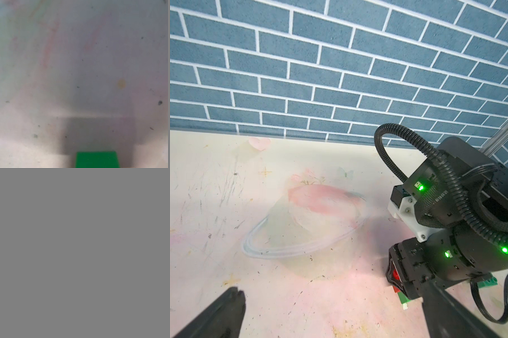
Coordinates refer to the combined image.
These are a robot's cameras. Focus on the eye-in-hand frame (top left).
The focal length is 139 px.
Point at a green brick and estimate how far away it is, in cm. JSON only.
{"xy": [97, 161], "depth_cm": 10.4}
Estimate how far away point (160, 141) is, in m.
0.11
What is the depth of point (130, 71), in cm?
9.4
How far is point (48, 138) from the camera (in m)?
0.11
